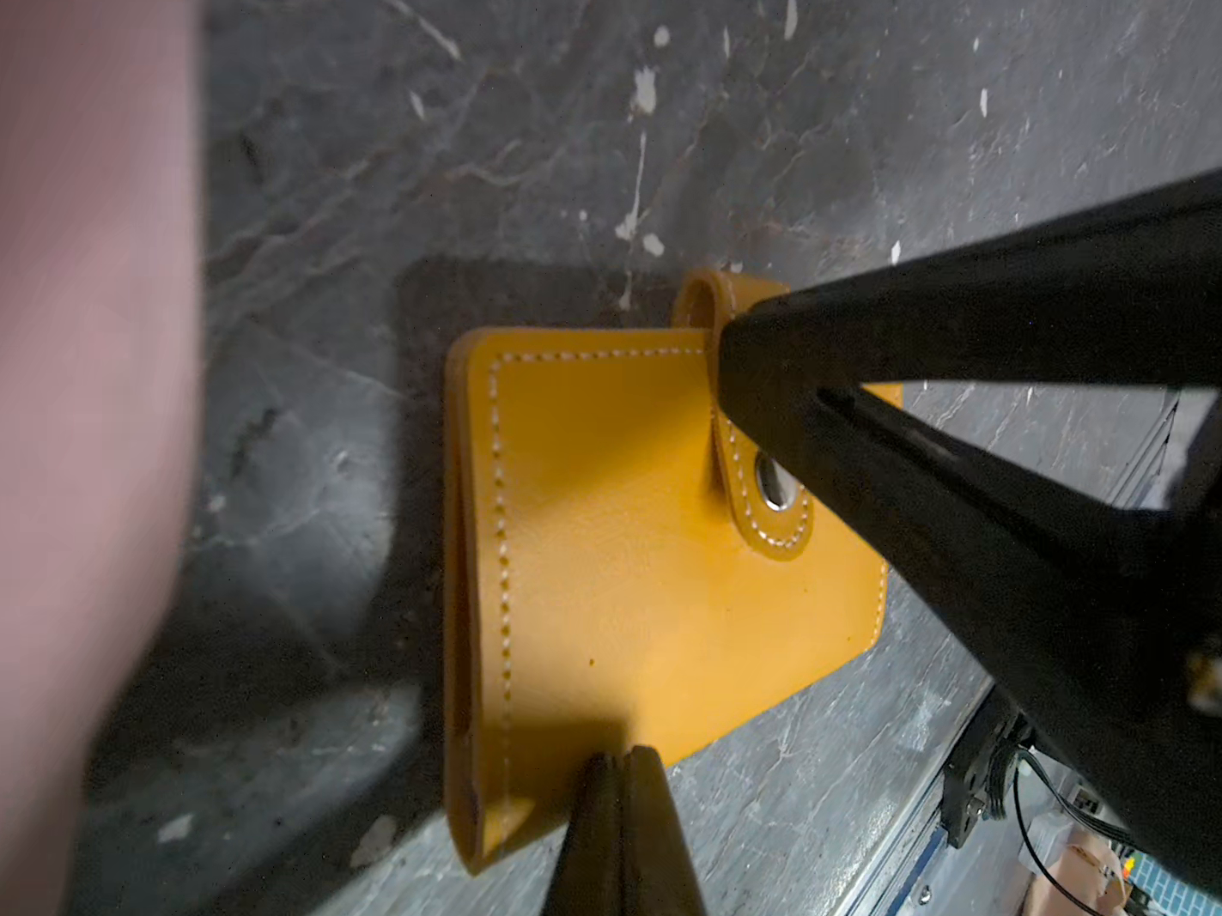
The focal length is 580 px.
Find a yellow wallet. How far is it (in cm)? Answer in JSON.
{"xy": [604, 525], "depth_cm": 8.2}
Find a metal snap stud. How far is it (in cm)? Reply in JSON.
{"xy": [776, 491], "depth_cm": 10.1}
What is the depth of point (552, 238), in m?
0.08
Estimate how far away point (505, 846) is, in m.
0.08
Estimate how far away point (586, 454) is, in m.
0.08
